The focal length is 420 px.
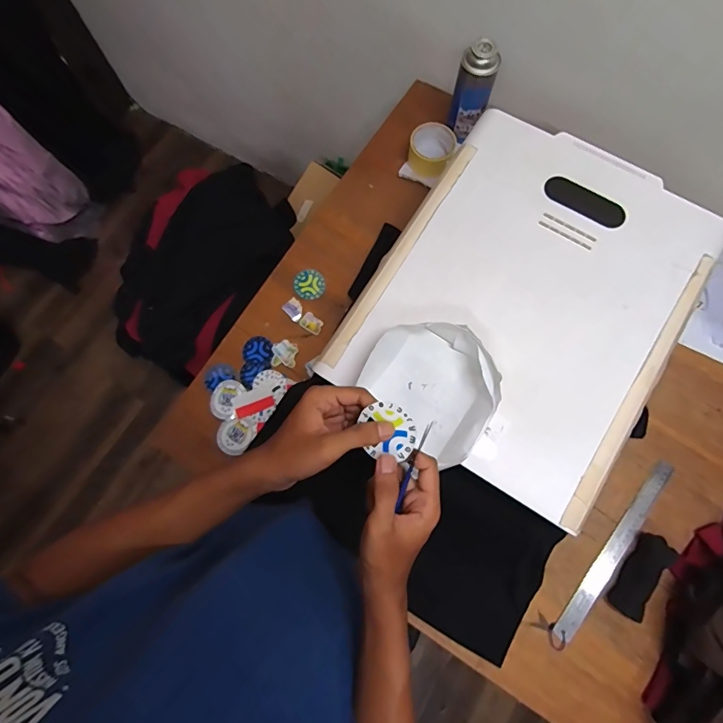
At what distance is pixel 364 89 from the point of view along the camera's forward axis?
1.756 metres

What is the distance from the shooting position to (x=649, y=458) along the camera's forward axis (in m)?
0.693

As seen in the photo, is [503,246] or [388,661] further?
[503,246]

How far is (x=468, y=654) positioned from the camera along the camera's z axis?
2.116ft

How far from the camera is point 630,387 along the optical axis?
1.821 feet

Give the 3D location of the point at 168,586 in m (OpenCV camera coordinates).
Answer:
(-0.151, 0.176, 0.330)

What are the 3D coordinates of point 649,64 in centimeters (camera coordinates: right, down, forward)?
(41.6, -42.9, 61.2)

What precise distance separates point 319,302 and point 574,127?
1.666 feet

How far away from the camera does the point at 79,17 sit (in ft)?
5.533

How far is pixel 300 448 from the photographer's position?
374 mm

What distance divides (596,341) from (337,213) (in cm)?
49.2

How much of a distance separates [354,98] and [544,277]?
153.4cm

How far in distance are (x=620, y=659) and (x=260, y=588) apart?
0.581 metres

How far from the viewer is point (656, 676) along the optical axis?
0.619m

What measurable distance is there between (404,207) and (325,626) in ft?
2.295

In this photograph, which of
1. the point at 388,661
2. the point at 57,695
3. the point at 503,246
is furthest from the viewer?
the point at 503,246

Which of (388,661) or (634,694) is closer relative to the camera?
(388,661)

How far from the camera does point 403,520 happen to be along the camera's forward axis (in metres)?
0.385

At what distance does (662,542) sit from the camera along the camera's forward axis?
0.644 m

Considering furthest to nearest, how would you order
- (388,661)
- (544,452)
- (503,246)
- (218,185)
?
1. (218,185)
2. (503,246)
3. (544,452)
4. (388,661)

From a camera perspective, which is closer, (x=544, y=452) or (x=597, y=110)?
(x=544, y=452)

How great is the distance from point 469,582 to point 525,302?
431 mm

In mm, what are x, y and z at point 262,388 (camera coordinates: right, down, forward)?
(-172, 47, 738)
